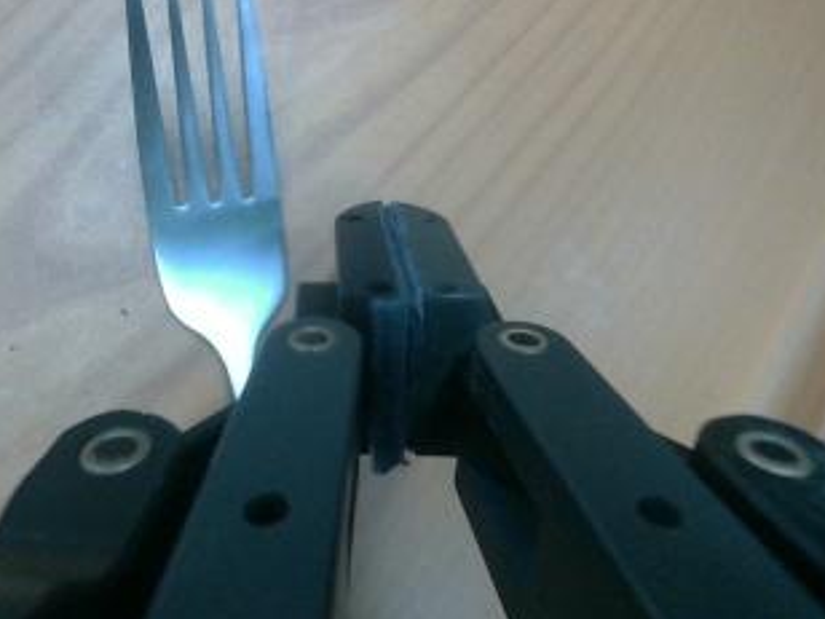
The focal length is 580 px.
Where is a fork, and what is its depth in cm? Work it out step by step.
Pixel: (218, 234)
Edge pixels: (147, 197), (277, 181)
Size in pixels = sqrt((277 - 147)**2 + (197 - 181)**2) = 131 px
True size ~ 2.4 cm
Distance from the camera = focal length * true size / size in pixels = 580 * 2.4 / 131 = 10.6 cm
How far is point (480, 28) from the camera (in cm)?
12.5
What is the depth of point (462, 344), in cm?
7.8
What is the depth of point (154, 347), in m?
0.104
